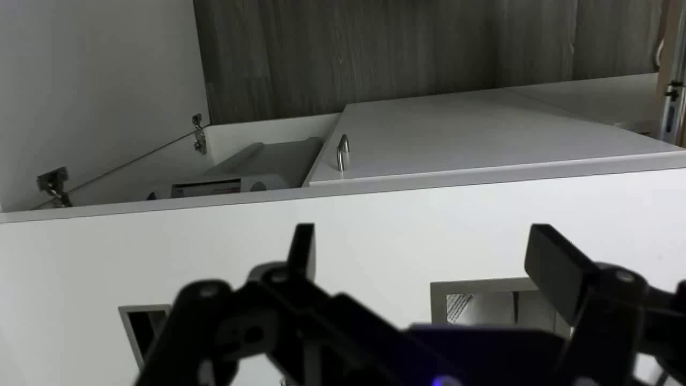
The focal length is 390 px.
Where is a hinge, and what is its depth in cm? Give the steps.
Location: (201, 141)
Opposite edges: (199, 113), (202, 153)
Apparent span = √((202 - 199)² + (153 - 113)²) = 40 px
True span ≈ 11.8 cm
Depth = focal length · true span / apparent span = 390 · 11.8 / 40 = 115.0 cm
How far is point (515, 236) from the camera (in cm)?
45.8
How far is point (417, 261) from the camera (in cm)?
47.5
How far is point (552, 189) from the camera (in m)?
0.437
